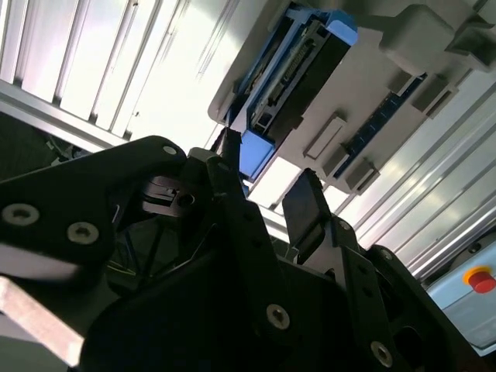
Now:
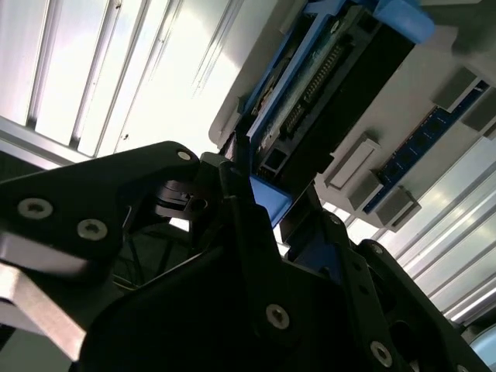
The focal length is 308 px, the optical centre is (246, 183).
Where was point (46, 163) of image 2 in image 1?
[67, 136]
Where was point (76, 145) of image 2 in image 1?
[94, 120]
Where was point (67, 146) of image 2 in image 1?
[87, 120]
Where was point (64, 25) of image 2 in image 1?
[90, 19]
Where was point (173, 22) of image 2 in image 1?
[180, 18]
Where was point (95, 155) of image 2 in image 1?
[110, 130]
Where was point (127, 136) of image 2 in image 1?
[138, 113]
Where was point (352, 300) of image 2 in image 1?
on the gripper
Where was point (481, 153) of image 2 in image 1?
[428, 131]
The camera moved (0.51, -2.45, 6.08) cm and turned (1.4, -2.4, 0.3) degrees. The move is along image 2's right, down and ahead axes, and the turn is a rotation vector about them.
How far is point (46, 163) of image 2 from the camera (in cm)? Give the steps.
Same point in image 1: (67, 136)
Lens distortion: small
Without the rotation = (67, 136) rotated by (-1.4, 2.4, -0.3) degrees = (84, 146)
Parallax in x = 84 - 46 = 38 px
Pixels from centre = 84 - 246 = -162 px
Depth = (focal length · move right - pixels from centre · move ahead) / parallax = (308 · 0.51 - (-162) · 6.08) / 38 = (157.08 - (-984.96)) / 38 = 1142.04 / 38 = 30.1 cm
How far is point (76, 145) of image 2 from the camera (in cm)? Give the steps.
Same point in image 1: (94, 120)
Lens distortion: small
Without the rotation = (94, 120) rotated by (-1.4, 2.4, -0.3) degrees = (110, 130)
Parallax in x = 110 - 76 = 34 px
Pixels from centre = 110 - 246 = -136 px
Depth = (focal length · move right - pixels from centre · move ahead) / parallax = (308 · 0.51 - (-136) · 6.08) / 34 = (157.08 - (-826.88)) / 34 = 983.96 / 34 = 28.9 cm
